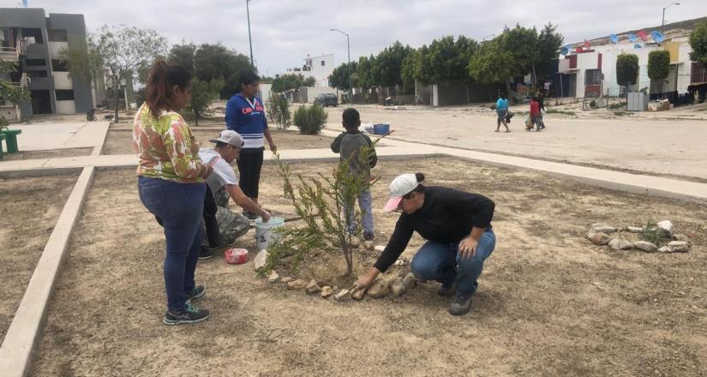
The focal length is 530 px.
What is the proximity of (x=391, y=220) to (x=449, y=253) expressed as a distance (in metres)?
2.45

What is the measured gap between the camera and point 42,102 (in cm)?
4556

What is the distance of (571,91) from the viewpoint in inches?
1815

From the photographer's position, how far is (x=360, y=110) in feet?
176

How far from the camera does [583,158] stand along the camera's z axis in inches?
447

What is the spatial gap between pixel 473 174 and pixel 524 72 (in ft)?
137

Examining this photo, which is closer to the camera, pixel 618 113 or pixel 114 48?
pixel 618 113

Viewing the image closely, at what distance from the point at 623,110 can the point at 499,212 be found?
28.5m

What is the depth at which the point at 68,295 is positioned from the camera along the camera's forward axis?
12.9ft

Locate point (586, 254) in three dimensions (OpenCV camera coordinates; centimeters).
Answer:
(207, 58, 470)

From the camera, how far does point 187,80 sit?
3.03 metres

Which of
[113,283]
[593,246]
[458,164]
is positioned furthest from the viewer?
[458,164]

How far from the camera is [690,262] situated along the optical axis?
442cm

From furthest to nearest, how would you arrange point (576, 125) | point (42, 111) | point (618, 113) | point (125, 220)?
1. point (42, 111)
2. point (618, 113)
3. point (576, 125)
4. point (125, 220)

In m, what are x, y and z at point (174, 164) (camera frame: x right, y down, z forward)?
(-0.97, -0.13, 2.86)

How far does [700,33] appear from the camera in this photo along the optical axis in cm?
2812

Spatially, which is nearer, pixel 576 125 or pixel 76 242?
pixel 76 242

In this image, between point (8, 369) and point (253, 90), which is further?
point (253, 90)

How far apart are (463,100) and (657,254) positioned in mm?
52710

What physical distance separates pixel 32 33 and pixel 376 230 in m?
50.2

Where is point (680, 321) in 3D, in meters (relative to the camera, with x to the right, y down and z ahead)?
(2.05, 0.83, 3.31)

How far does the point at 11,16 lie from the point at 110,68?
51.6ft

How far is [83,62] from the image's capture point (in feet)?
122
